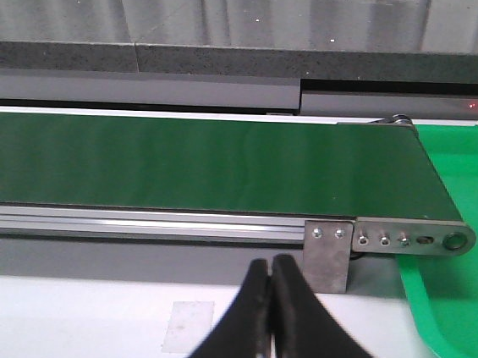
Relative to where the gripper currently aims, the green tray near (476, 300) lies 15.2 cm to the right and 12.7 cm down.
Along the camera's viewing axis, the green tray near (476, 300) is 31.5 cm out.
